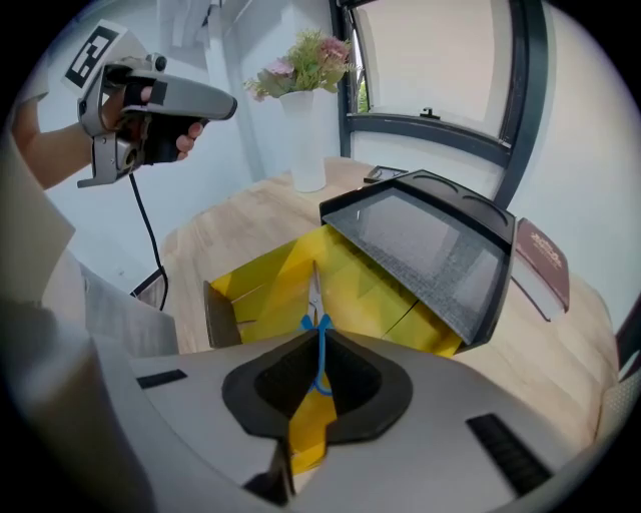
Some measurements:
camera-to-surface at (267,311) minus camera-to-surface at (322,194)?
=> roughly -20.1 cm
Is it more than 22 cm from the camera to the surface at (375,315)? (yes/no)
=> no
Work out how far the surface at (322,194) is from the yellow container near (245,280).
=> roughly 28.9 cm
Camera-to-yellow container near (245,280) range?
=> roughly 17.7 cm
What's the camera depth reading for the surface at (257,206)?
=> roughly 37.2 cm
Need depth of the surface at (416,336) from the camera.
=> roughly 13.4 cm
